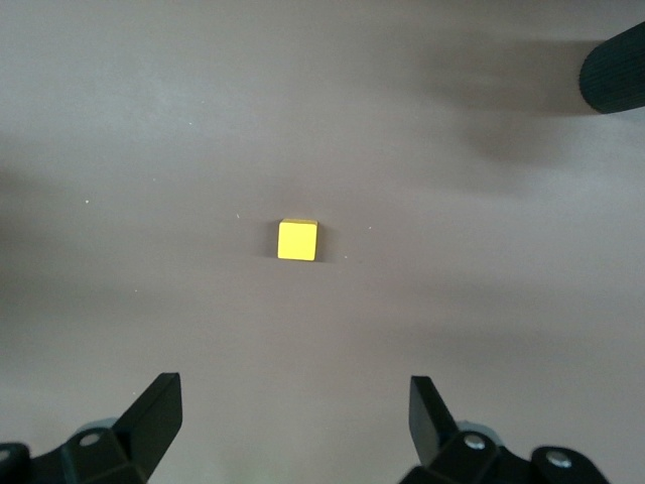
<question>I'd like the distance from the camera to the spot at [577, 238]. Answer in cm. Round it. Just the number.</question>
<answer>57</answer>
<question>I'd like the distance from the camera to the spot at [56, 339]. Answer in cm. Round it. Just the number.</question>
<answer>60</answer>
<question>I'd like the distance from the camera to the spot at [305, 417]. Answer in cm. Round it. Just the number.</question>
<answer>62</answer>
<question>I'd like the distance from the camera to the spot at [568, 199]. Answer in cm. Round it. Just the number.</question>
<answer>56</answer>
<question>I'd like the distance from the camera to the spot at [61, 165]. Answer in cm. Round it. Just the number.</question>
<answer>56</answer>
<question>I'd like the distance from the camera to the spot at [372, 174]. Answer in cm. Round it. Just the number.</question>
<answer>55</answer>
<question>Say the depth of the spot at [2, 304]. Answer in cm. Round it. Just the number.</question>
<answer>59</answer>
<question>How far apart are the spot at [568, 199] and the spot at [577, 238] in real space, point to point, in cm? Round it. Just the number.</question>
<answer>6</answer>
